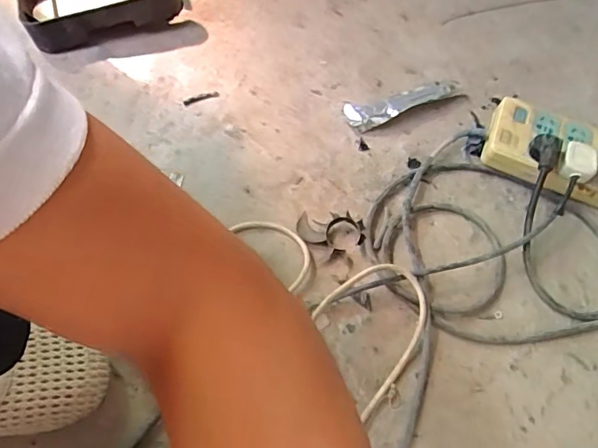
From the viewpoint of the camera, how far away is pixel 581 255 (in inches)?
23.57

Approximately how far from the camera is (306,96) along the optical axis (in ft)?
2.280

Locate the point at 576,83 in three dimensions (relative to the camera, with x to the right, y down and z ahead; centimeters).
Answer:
(40.0, -20.2, 73.0)

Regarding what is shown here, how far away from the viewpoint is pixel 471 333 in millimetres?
542

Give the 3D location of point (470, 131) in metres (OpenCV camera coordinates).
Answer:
(0.223, -0.121, 0.661)

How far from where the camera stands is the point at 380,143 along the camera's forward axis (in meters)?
0.663

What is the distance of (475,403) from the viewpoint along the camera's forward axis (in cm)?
50.8

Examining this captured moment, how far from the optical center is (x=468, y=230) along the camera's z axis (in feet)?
1.992

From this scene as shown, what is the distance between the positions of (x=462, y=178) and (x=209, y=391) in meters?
0.539

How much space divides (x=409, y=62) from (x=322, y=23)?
0.150 metres

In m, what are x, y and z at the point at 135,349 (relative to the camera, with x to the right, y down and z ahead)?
(-0.056, 0.042, 0.172)

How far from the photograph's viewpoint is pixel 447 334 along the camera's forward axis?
53.8 cm

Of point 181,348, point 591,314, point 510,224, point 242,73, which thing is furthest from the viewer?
point 242,73

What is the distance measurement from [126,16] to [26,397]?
1.667ft

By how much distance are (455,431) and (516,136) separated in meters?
0.354

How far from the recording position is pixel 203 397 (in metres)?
0.174

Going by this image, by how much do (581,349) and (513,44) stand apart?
460 mm

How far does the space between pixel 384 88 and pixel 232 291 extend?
58.7 cm

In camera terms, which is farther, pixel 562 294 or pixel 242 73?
pixel 242 73

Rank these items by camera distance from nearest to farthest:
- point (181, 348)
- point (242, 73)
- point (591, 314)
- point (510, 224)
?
point (181, 348) < point (591, 314) < point (510, 224) < point (242, 73)

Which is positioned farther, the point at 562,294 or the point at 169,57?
the point at 169,57

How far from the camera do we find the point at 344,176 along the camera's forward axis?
0.637 m
